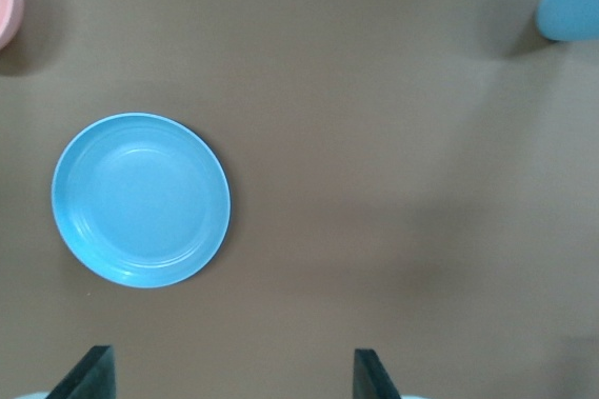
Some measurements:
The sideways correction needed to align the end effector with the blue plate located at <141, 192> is 12.8cm to the left.
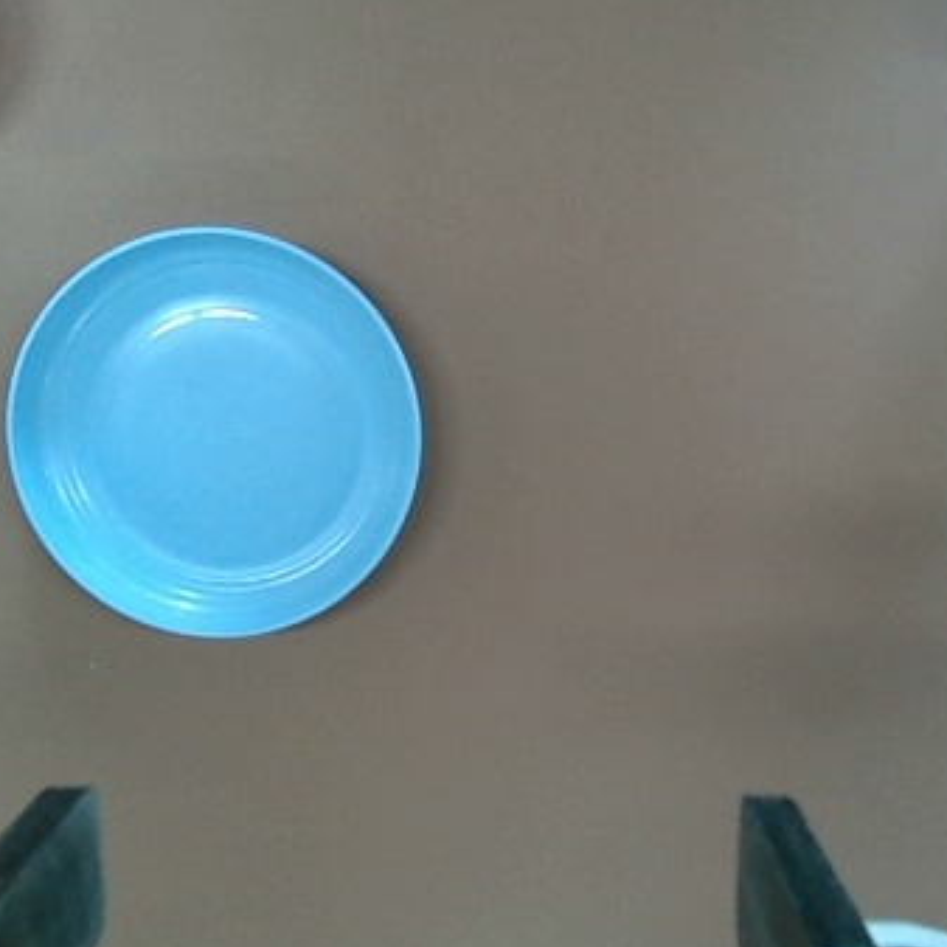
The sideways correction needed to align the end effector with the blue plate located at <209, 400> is 12.9cm to the left.
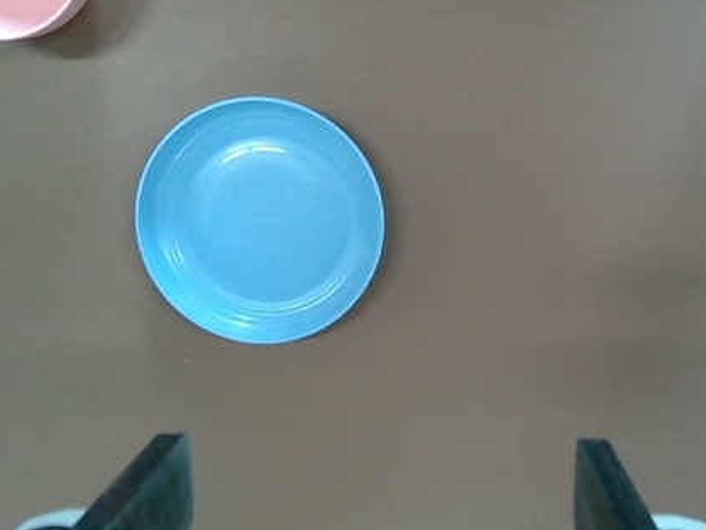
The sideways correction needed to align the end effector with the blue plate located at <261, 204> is 12.5cm to the left.
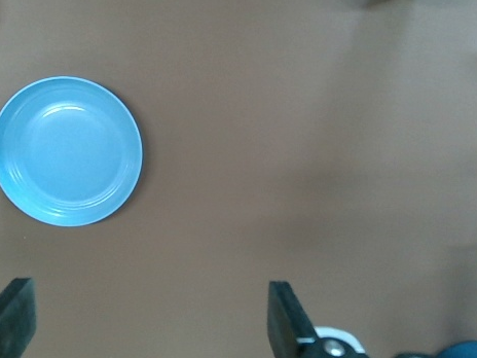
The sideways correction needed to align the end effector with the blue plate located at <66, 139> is 14.0cm to the left.
